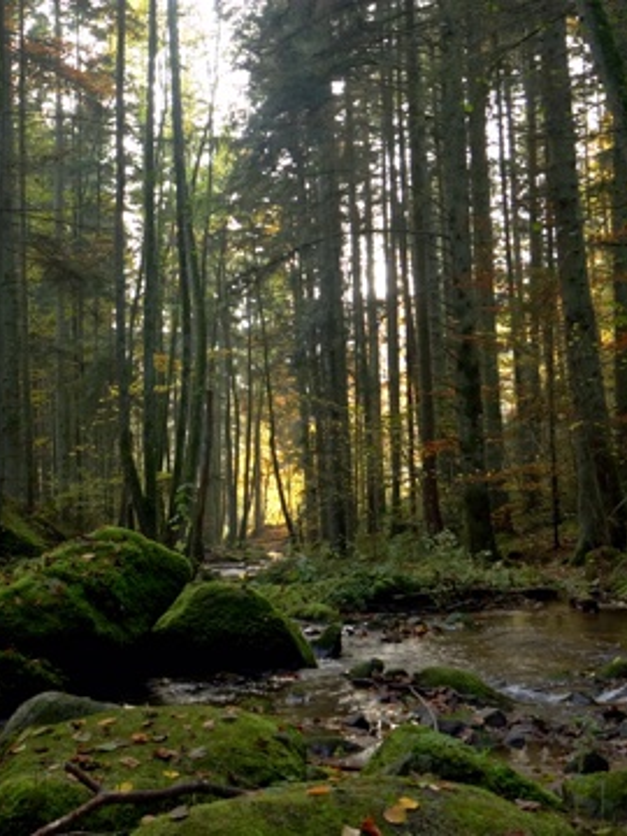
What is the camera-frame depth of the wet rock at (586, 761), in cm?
477.3
